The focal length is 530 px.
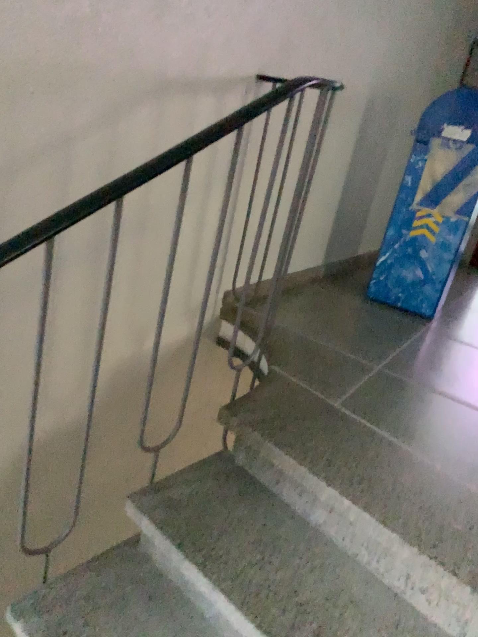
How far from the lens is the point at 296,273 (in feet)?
9.13

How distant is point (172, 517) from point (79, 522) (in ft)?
2.86

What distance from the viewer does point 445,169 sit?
2.50 m

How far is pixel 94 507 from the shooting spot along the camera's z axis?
2.04 meters

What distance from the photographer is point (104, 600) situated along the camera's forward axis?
1.25 metres

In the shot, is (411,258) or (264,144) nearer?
(264,144)

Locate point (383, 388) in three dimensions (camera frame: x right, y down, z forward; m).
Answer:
(0.51, 0.27, 1.86)

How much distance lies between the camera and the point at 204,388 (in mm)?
2443

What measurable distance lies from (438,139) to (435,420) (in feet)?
4.68

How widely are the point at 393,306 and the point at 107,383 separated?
1.55 metres

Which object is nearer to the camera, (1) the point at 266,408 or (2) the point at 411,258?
(1) the point at 266,408

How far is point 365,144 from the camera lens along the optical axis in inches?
116

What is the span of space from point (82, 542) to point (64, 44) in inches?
68.0

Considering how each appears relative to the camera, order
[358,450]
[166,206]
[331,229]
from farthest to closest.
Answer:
[331,229], [166,206], [358,450]

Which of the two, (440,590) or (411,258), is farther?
(411,258)

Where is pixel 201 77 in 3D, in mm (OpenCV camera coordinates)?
(-115, -739, 1661)

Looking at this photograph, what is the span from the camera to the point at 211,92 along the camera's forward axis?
1.73m

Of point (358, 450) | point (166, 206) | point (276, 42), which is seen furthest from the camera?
point (276, 42)

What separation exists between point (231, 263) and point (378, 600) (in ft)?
4.35

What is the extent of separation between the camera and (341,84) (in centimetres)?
222

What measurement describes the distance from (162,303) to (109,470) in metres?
1.04

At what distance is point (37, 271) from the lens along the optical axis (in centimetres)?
137

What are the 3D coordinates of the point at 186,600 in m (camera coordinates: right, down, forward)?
(-0.13, 0.70, 1.28)
